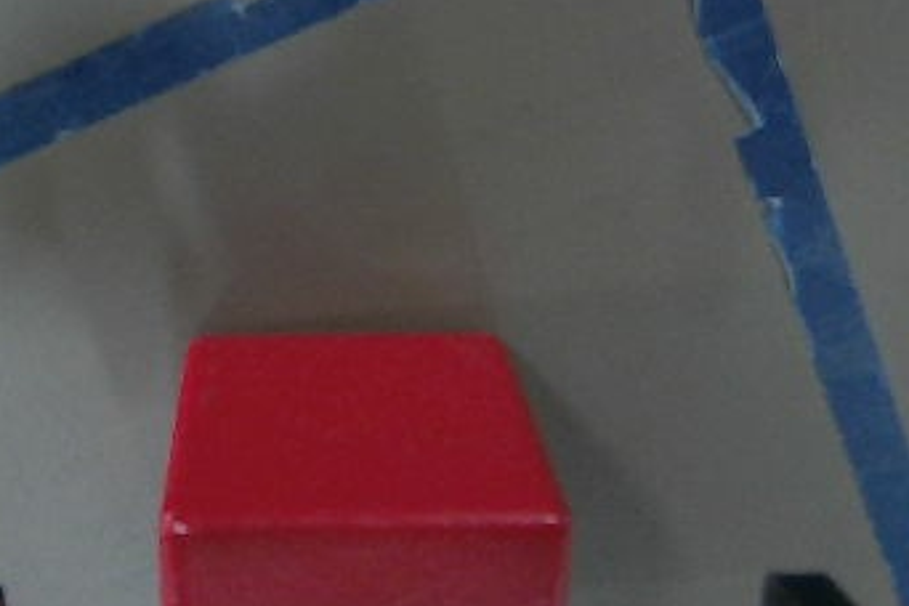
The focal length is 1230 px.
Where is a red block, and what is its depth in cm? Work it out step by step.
Location: (365, 514)
Edges: (163, 567), (567, 567)
Size in pixels = 567 - 163 = 404 px
Real size ≈ 4.7 cm
Distance from the camera = focal length * real size / size in pixels = 1230 * 4.7 / 404 = 14.3 cm
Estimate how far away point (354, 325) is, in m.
0.190
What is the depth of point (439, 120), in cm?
17.9
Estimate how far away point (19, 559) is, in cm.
20.2
